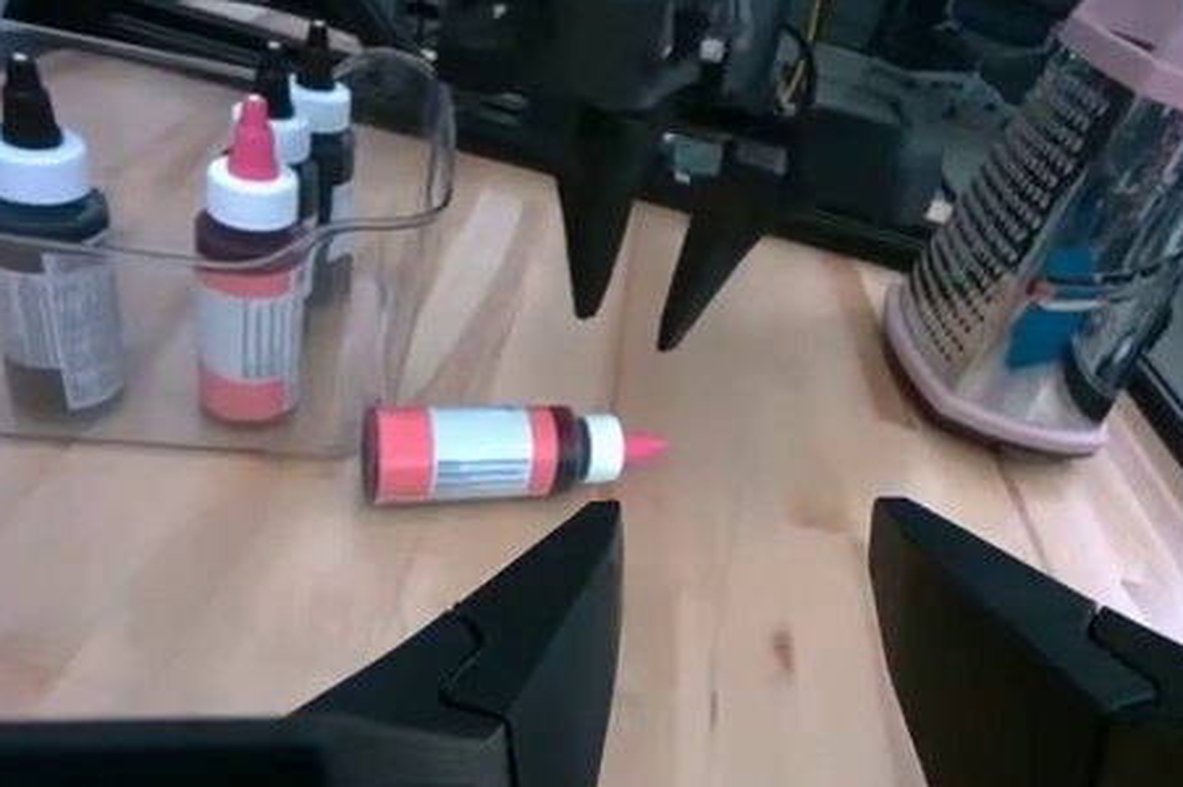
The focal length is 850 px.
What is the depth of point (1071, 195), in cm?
40.3
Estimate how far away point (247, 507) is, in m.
0.293
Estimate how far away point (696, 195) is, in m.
0.309
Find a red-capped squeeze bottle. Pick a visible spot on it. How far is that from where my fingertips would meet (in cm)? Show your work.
Where the fingertips would meet: at (768, 545), depth ≈ 10.9 cm
Red-capped squeeze bottle: at (447, 455), depth ≈ 30.9 cm
Ahead = object depth - fingertip depth = 30.9 - 10.9 = 20.0 cm
Right of the fingertips ≈ -9.7 cm
Down from the fingertips ≈ 0.1 cm
Distance = √(ahead² + right² + down²) = √(20.0² + (-9.7)² + 0.1²) = 22.2 cm
